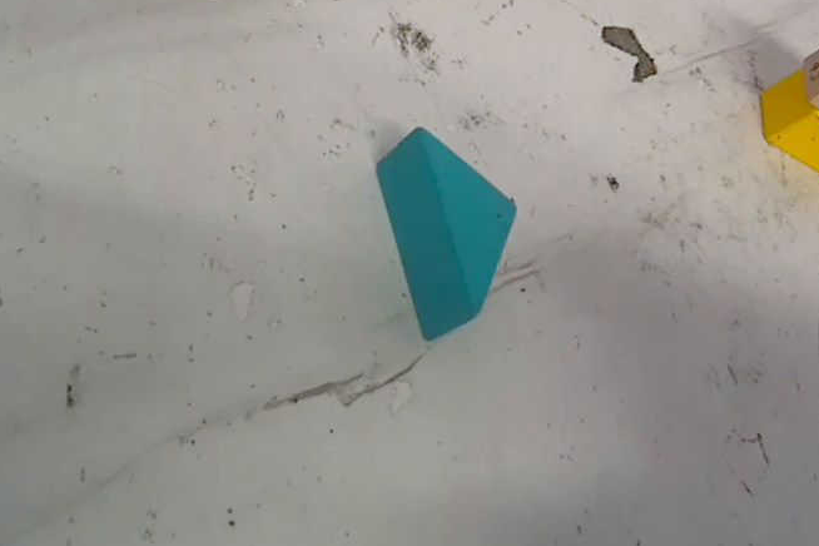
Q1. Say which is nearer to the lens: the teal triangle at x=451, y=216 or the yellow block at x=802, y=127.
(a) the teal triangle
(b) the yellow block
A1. a

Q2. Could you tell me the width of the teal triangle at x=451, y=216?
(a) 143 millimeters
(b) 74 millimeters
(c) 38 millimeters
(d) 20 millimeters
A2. c

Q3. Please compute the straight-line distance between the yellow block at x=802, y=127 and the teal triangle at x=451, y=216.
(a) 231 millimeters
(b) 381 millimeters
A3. a

